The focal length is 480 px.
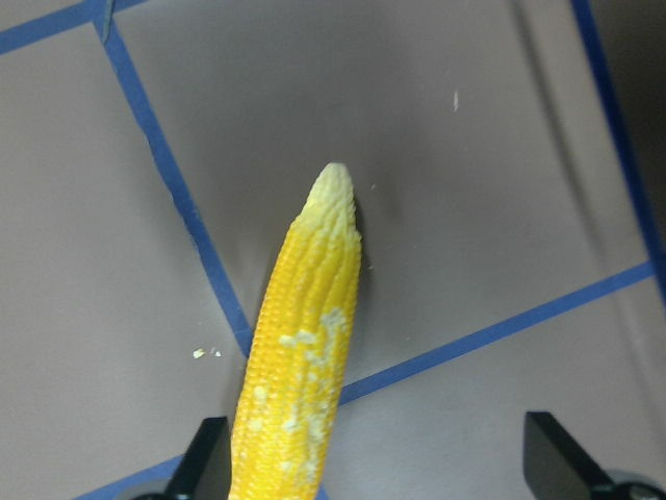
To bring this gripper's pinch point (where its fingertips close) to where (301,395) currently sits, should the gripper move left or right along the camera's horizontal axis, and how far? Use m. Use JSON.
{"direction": "left", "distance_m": 0.029}

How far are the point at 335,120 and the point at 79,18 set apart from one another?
134mm

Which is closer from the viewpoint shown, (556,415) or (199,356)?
(199,356)

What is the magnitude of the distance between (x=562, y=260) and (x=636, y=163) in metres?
0.069

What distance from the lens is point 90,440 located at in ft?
0.881

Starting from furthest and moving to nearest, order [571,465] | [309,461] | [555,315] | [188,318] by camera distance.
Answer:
1. [555,315]
2. [188,318]
3. [309,461]
4. [571,465]

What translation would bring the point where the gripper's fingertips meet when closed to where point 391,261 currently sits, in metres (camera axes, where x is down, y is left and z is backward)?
(-0.052, -0.019, -0.109)

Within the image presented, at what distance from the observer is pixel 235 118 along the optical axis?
250mm

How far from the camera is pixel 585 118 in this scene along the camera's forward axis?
268 millimetres

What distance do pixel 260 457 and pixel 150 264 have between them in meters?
0.114

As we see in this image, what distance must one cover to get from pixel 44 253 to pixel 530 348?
27.5cm

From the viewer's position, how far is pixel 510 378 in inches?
11.31

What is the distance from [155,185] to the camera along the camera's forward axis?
25.1cm

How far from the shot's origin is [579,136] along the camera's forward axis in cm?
26.9

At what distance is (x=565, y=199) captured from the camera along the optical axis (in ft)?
0.898

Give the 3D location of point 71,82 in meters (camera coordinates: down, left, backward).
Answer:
(-0.084, 0.131, -0.239)

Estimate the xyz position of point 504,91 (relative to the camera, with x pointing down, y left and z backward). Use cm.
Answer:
(-8.7, -9.1, -26.1)

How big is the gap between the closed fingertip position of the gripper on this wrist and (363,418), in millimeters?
128

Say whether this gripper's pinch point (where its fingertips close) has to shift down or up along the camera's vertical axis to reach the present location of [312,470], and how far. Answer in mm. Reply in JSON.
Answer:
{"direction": "down", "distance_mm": 49}

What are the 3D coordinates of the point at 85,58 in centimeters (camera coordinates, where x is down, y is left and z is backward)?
(-9.6, 12.4, -23.8)

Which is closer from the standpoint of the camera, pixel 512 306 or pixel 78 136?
pixel 78 136

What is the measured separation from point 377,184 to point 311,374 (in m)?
0.106

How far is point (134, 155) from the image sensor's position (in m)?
0.247

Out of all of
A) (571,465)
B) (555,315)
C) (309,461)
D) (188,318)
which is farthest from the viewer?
(555,315)

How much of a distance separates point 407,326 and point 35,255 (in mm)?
203

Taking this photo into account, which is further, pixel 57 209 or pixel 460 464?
pixel 460 464

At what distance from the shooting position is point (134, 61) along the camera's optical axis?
0.790 feet
